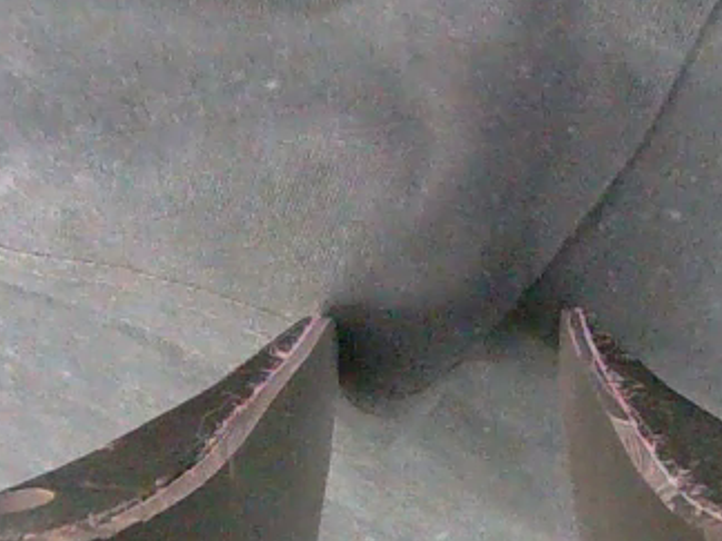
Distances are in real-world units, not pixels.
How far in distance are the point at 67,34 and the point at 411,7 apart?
58 mm

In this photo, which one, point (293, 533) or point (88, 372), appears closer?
point (293, 533)

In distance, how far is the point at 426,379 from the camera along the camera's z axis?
0.16m

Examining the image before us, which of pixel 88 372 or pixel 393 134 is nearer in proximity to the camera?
pixel 393 134

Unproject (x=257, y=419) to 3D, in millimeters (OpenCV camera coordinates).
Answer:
(-11, 16, 101)

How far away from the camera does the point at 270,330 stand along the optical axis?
6.48 inches

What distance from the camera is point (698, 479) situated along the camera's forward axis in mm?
76

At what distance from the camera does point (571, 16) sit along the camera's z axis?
0.381 ft

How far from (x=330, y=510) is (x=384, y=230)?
0.08m

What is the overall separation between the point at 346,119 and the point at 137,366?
0.08 meters

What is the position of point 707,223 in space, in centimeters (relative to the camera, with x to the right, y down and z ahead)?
(5.3, -0.7, 12.8)

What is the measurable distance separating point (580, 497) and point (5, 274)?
0.12m

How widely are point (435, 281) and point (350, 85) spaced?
0.113ft

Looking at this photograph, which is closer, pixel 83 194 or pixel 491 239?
pixel 491 239

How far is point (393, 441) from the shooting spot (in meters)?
0.18

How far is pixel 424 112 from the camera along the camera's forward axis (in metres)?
0.13

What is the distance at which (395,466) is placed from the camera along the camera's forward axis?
182mm

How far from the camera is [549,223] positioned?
134 millimetres

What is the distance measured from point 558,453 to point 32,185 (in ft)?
0.35

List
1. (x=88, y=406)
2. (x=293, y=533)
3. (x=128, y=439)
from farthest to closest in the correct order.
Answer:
(x=88, y=406) → (x=293, y=533) → (x=128, y=439)

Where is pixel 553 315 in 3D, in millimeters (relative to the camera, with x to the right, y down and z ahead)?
(32, 7, 143)

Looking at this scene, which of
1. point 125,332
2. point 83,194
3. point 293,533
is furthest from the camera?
point 125,332

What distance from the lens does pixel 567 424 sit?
0.15 meters
